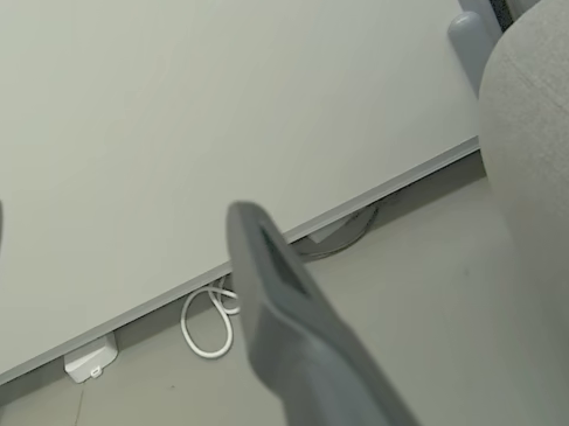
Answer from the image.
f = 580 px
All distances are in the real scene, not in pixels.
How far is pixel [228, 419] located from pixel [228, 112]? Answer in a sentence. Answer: The 3D distance between pixel [228, 419] and pixel [228, 112] comes to 0.398 metres.
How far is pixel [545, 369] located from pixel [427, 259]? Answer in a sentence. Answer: The 3D distance between pixel [545, 369] and pixel [427, 259] comes to 0.207 metres.
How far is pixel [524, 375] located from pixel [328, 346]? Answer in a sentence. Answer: The 3D distance between pixel [524, 375] and pixel [328, 346] comes to 0.632 metres.
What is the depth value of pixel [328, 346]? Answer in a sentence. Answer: From the lens, pixel [328, 346] is about 0.080 metres away.
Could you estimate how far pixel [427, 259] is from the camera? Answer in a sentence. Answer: Looking through the camera, pixel [427, 259] is about 0.821 metres away.
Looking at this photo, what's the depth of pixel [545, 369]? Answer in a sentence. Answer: Measured from the camera, pixel [545, 369] is 0.649 metres away.
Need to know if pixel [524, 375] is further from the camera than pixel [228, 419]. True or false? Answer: false
